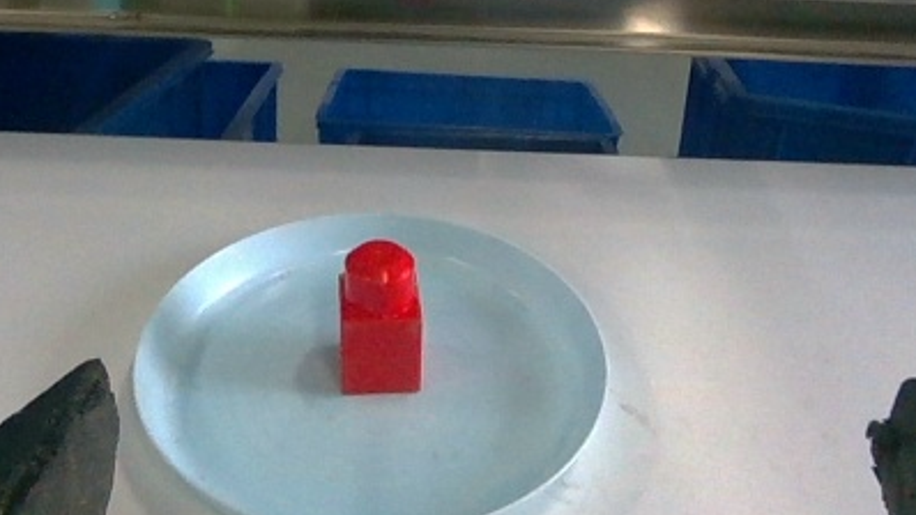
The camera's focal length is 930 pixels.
Q1. Which would take less wrapping paper to cover completely, the pale blue plate at (318, 467) or the red block at (380, 279)?
A1. the red block

Q2. Where, right or left, would the pale blue plate at (318, 467) be in a top-bottom flipped copy of the picture?
A2. left

Q3. Swinging the camera right or left: which one points it more away from the pale blue plate at (318, 467)?
A3. right

